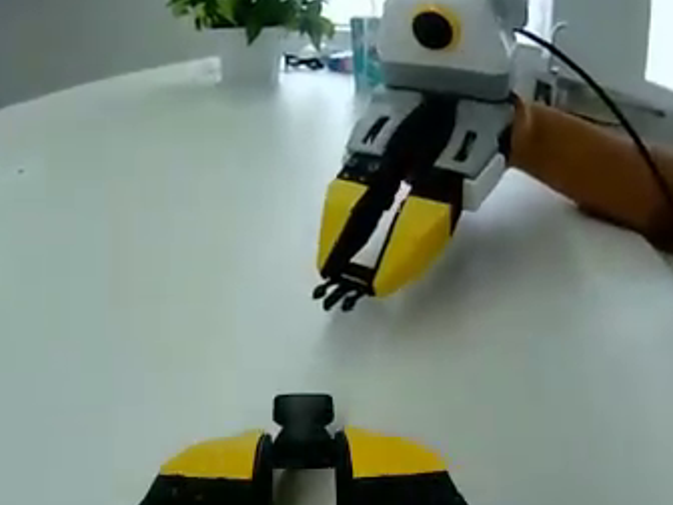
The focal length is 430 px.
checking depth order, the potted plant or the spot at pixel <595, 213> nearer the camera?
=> The spot at pixel <595, 213>
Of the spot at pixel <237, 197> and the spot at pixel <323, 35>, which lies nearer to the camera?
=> The spot at pixel <237, 197>
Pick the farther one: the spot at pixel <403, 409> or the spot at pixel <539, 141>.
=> The spot at pixel <539, 141>
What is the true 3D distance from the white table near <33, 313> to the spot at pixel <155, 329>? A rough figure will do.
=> 7 cm
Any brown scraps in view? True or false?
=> False
